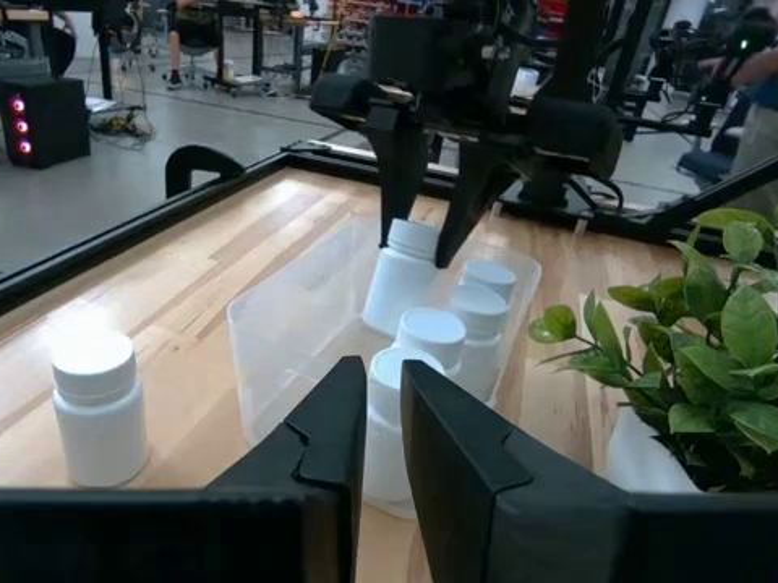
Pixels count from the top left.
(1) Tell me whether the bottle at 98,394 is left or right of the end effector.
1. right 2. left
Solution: 2.
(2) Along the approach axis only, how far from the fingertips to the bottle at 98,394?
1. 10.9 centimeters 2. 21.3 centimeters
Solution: 1.
